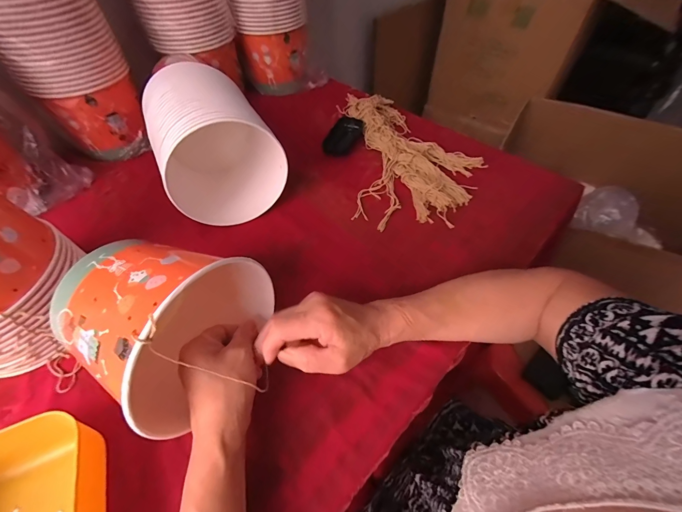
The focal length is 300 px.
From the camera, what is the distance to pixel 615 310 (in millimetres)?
261

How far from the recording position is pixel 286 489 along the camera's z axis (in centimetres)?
27.2

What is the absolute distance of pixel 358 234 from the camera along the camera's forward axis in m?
0.460

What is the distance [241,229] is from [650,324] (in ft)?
1.537

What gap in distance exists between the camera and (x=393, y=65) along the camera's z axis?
55.19 inches

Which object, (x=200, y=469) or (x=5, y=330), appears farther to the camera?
(x=5, y=330)

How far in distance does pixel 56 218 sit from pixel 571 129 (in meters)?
1.382

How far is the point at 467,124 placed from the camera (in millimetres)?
1278

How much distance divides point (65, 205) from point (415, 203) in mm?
594

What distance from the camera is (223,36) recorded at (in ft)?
1.960

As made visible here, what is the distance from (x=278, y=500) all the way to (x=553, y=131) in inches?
50.60

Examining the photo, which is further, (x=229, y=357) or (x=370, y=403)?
(x=370, y=403)

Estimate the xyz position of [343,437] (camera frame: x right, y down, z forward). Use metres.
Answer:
(0.003, 0.180, 0.297)

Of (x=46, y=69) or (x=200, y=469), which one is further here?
(x=46, y=69)

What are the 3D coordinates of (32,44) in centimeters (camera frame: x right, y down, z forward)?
(-43.9, -30.0, 42.7)

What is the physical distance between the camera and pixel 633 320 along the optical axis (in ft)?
0.801

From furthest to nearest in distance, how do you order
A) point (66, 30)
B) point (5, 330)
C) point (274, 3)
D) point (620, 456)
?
point (274, 3) > point (66, 30) > point (5, 330) > point (620, 456)

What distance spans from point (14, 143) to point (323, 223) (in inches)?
18.86

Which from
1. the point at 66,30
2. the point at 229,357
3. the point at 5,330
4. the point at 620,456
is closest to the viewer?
the point at 620,456

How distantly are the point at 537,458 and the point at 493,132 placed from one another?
51.10 inches

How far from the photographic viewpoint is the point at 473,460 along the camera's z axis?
265mm

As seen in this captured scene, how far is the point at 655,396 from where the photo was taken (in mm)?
197

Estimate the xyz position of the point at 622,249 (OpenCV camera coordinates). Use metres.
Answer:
(0.569, -0.013, 0.607)
